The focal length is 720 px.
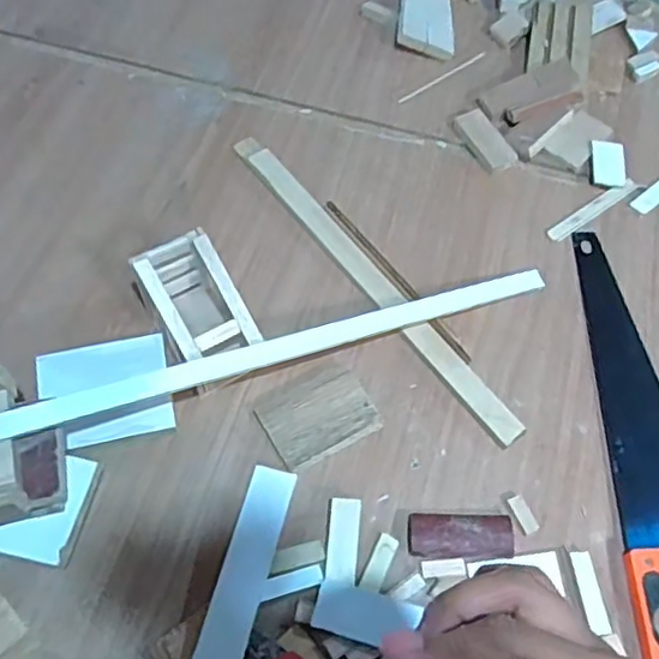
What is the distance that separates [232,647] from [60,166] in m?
0.620

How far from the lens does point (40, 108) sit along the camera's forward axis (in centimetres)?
98.1

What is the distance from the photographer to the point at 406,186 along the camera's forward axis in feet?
3.027

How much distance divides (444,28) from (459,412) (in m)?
0.602

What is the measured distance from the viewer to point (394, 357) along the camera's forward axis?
787 mm

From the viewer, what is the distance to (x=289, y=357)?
761mm

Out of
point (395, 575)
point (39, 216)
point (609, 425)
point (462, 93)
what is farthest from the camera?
point (462, 93)

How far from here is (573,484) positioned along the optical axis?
2.349 ft

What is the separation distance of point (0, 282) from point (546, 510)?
2.096 ft

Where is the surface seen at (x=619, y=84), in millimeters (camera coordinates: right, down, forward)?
(416, -351, 1018)

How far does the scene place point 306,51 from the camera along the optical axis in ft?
3.413

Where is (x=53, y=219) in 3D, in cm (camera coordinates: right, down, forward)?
(-32.7, -13.1, 87.9)

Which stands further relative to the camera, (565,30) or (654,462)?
(565,30)

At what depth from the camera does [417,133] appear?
3.192 ft

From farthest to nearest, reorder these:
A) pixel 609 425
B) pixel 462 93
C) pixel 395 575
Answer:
pixel 462 93
pixel 609 425
pixel 395 575

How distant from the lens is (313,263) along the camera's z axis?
851 mm

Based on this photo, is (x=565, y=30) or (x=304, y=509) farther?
(x=565, y=30)

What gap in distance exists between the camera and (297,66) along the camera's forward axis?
1029 mm

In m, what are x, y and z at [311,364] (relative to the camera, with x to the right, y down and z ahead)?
(-0.019, 0.039, 0.792)

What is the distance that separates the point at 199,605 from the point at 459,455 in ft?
0.956

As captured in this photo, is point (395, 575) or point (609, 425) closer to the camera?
point (395, 575)

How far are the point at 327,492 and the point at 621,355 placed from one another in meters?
0.362

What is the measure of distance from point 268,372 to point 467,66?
0.549m
